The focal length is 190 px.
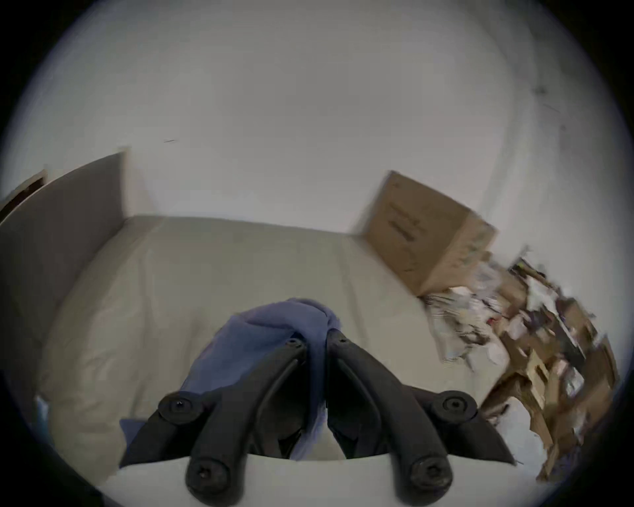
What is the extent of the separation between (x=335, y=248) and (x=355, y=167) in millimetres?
482

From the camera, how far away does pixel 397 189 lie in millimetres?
1011

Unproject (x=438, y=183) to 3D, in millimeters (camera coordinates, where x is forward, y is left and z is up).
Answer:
(1241, -973, 575)

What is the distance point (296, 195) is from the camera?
39.00 inches

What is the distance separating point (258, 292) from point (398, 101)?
1223 millimetres

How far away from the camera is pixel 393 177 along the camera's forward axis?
1048 mm

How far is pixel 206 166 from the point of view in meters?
0.739

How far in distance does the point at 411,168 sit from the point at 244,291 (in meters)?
1.242

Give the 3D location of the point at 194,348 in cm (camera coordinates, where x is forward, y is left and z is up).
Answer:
(35.4, 29.8, -22.7)

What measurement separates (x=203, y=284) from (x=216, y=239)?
292 mm

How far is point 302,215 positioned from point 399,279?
25.68 inches

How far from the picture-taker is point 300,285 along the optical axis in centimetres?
67.8

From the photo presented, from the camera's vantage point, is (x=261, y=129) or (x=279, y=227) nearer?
(x=261, y=129)

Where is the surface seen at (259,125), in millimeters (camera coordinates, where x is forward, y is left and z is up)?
(715, 268, 598)

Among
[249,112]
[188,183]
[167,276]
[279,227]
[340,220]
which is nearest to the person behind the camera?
[167,276]

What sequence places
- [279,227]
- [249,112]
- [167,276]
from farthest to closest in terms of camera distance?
[279,227] → [249,112] → [167,276]

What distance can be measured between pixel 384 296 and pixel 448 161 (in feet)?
4.067

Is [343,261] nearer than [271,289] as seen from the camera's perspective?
No

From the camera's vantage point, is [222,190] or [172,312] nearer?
[172,312]

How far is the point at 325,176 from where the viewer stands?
3.193 feet

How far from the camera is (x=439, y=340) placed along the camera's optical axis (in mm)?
603

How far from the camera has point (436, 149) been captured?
103.9cm

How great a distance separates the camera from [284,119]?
73.1 centimetres
